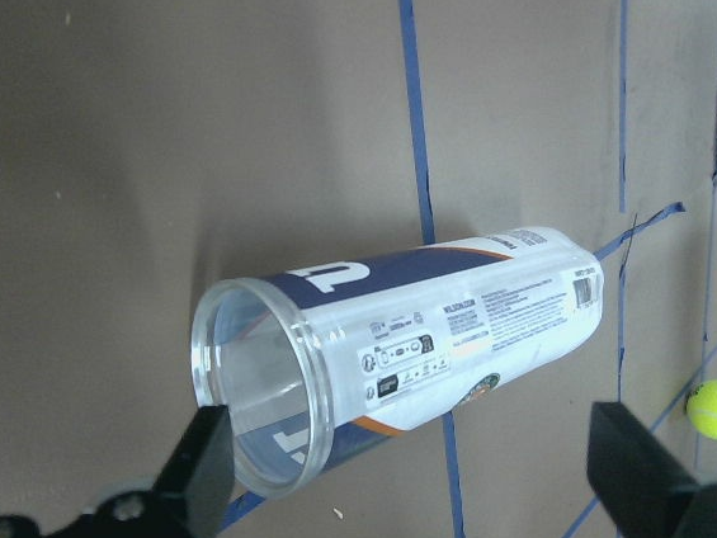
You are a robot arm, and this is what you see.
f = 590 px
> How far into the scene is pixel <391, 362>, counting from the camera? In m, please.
0.205 m.
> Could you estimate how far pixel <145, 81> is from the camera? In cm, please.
20.6 cm, roughly.
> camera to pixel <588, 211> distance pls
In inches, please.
Roughly 17.8 in.
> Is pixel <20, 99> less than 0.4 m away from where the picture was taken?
Yep.
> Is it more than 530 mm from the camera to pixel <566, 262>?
Nope.
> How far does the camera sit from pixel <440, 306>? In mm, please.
Somewhere near 229 mm.
